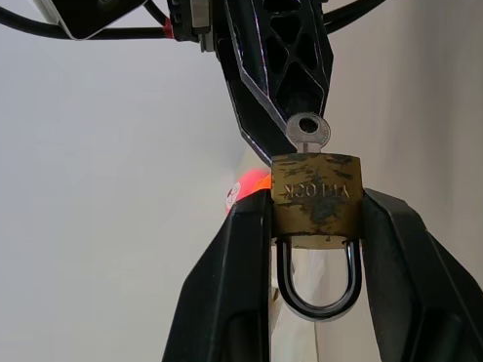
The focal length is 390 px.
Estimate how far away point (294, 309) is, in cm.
10.2
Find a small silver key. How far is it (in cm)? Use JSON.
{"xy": [307, 132], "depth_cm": 11.4}
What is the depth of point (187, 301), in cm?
6.7
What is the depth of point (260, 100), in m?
0.111
